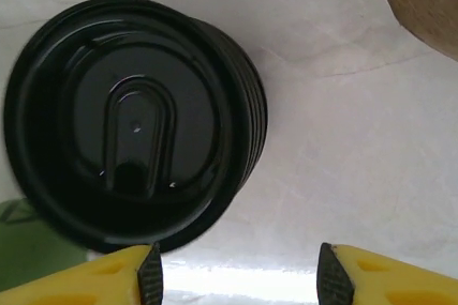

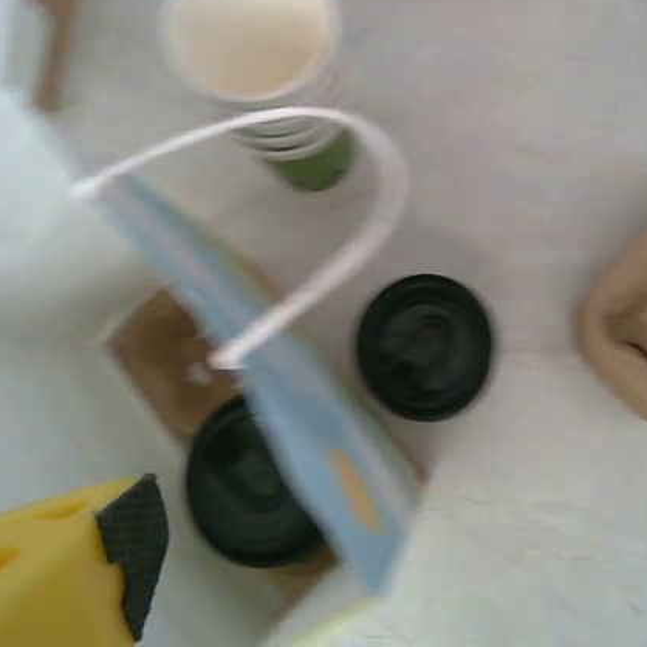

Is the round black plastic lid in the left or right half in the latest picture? right
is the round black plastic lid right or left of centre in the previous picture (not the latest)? left
